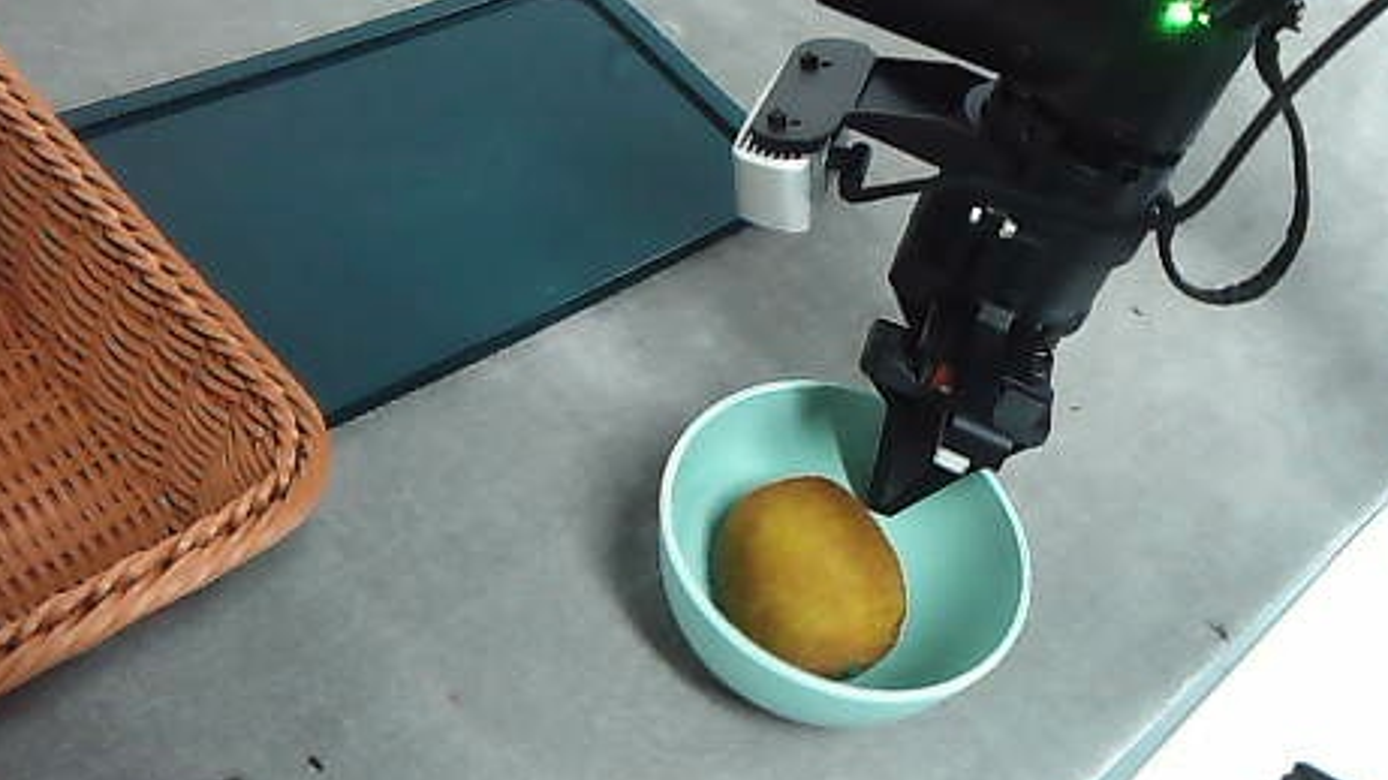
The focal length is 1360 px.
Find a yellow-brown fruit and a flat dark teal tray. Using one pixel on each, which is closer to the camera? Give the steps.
Yellow-brown fruit: at (811, 573), depth ~ 42.1 cm
Flat dark teal tray: at (426, 164), depth ~ 54.0 cm
Depths: 42.1 < 54.0
Closer: yellow-brown fruit
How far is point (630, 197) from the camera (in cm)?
56.0
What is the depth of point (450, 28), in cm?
58.9
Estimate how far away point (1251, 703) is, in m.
0.50
